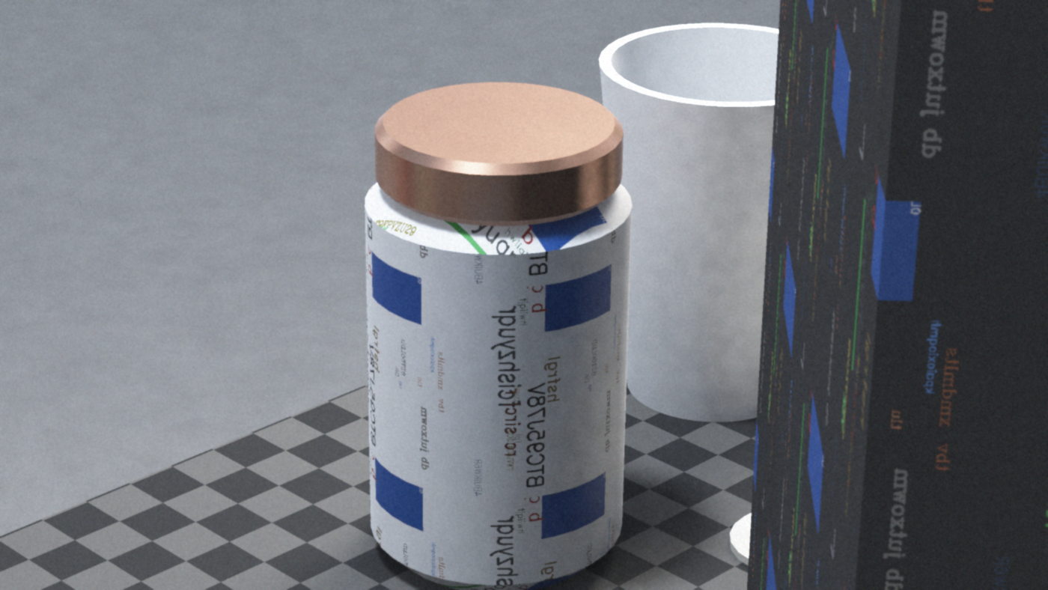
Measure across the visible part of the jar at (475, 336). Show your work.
Physical span ≈ 6.1 cm
Endpoints: (367, 336), (627, 336)
Span in pixels = 627 − 367 = 260 px
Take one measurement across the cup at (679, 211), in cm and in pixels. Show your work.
Physical span ≈ 10.9 cm
Endpoints: (668, 415), (690, 24)
Span in pixels = √((690 − 668)² + (415 − 24)²) = 392 px
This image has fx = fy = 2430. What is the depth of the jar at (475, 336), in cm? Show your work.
Distance from the camera = focal length × physical span / span in pixels = 2430 × 6.1 / 260 = 57.0 cm
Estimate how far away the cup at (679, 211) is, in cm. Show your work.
Distance from the camera = focal length × physical span / span in pixels = 2430 × 10.9 / 392 = 67.6 cm
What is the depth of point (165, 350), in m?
2.868
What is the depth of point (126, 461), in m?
2.619
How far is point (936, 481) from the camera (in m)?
0.346
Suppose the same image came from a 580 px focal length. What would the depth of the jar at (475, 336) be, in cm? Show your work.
Distance from the camera = focal length × physical span / span in pixels = 580 × 6.1 / 260 = 13.6 cm
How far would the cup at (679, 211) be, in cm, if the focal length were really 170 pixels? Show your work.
Distance from the camera = focal length × physical span / span in pixels = 170 × 10.9 / 392 = 4.7 cm
